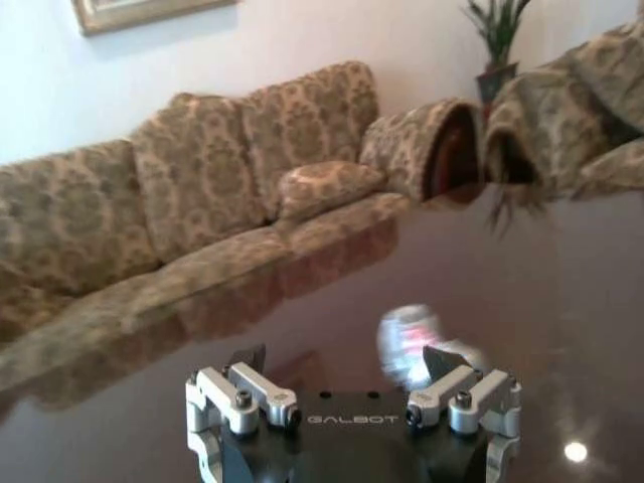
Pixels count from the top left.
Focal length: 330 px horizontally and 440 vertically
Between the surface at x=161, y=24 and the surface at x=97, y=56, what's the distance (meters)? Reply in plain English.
Around 0.34 m, point to point.
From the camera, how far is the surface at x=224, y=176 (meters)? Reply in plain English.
Somewhere near 1.60 m.
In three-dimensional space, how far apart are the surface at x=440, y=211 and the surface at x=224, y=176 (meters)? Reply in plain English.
approx 1.14 m
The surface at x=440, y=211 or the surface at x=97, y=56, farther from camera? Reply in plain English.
The surface at x=97, y=56, it's more distant.
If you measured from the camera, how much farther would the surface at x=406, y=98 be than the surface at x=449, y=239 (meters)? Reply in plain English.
Roughly 1.50 m.
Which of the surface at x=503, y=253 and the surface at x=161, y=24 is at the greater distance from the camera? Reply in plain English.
Farther: the surface at x=161, y=24
